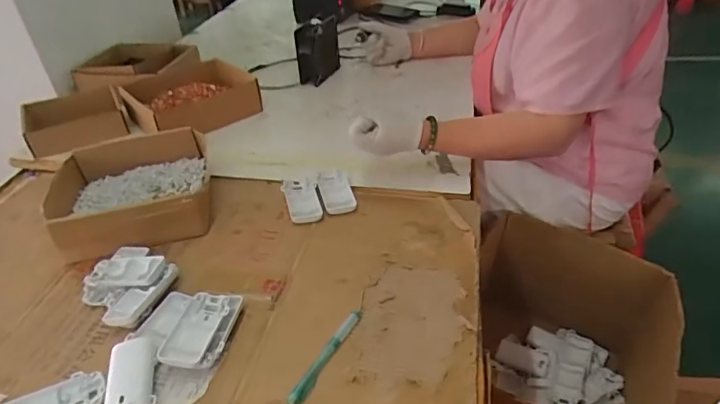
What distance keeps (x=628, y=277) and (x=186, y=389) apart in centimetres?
67.9

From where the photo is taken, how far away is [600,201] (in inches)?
32.75

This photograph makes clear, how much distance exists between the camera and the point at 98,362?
528 millimetres

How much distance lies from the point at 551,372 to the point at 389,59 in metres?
0.691

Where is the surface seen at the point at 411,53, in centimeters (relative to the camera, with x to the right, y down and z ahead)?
(10.7, -30.9, 103.5)

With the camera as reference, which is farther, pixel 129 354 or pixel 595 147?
pixel 595 147

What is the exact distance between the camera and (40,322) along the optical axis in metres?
0.574

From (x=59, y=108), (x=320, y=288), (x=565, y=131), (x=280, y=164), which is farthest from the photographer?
(x=59, y=108)

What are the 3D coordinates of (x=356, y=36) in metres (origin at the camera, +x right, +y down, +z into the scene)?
(-0.007, -0.344, 1.040)

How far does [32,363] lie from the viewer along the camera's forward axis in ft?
1.738

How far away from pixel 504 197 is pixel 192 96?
59.3 centimetres

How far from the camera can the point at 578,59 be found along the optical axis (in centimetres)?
70.7

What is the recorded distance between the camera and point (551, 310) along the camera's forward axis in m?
0.941

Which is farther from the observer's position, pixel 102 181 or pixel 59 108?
pixel 59 108

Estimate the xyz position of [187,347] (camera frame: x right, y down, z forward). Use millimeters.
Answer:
(-177, 149, 513)

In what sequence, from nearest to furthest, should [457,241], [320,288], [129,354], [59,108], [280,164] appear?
[129,354], [320,288], [457,241], [280,164], [59,108]

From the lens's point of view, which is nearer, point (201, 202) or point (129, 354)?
point (129, 354)

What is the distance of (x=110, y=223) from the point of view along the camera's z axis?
2.090 ft

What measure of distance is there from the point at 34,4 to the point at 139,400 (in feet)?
2.502

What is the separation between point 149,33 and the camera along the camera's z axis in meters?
1.286

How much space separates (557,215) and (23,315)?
2.589 feet

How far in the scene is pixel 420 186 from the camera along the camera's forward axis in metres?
0.747

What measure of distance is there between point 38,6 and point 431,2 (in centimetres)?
98.3
